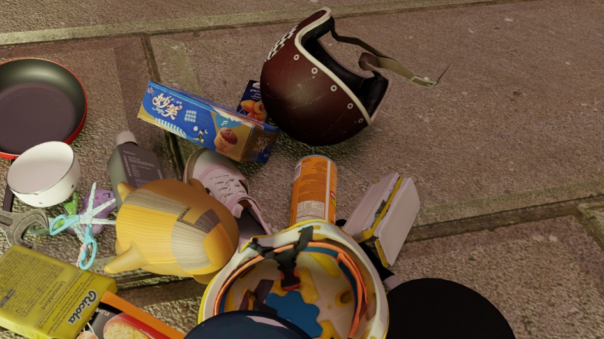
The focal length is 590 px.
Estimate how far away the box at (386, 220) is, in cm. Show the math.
Opposite edges: (412, 179), (368, 243)
True span across the view ≈ 12.6 cm
Span in the image = sqrt((412 - 368)^2 + (243 - 179)^2) = 78 px
Distance = focal length * true span / span in the image = 590 * 12.6 / 78 = 95.3 cm
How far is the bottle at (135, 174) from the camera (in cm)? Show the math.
Opposite edges: (111, 186), (157, 155)
True span across the view ≈ 9.3 cm
Span in the image = sqrt((157 - 111)^2 + (186 - 155)^2) = 55 px
Distance = focal length * true span / span in the image = 590 * 9.3 / 55 = 99.8 cm
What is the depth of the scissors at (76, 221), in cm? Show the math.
Opposite edges: (115, 197), (77, 261)
True span across the view ≈ 11.6 cm
Span in the image = sqrt((115 - 77)^2 + (261 - 197)^2) = 74 px
Distance = focal length * true span / span in the image = 590 * 11.6 / 74 = 92.5 cm
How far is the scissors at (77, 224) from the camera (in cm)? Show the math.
Opposite edges: (49, 233), (96, 190)
True span across the view ≈ 9.6 cm
Span in the image = sqrt((96 - 49)^2 + (233 - 190)^2) = 64 px
Distance = focal length * true span / span in the image = 590 * 9.6 / 64 = 88.5 cm
